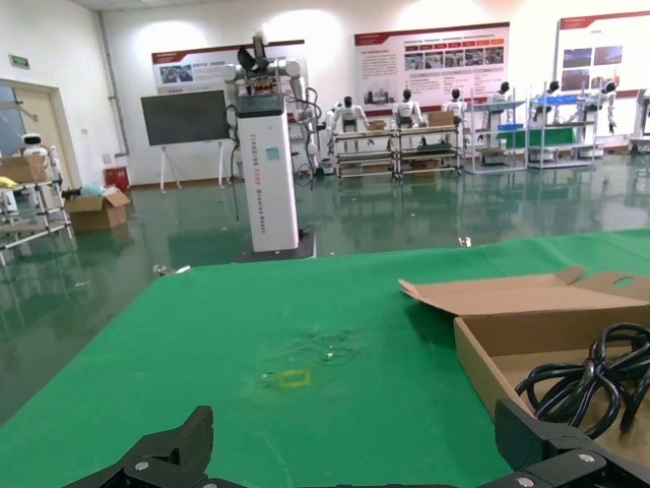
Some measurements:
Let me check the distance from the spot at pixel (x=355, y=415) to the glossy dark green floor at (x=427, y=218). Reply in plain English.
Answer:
About 3.63m apart.
